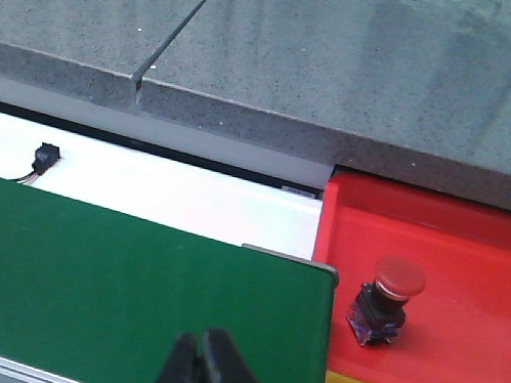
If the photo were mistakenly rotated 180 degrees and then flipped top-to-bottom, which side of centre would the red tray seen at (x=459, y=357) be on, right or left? Left
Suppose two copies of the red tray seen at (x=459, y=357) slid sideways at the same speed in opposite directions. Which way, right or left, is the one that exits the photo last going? Left
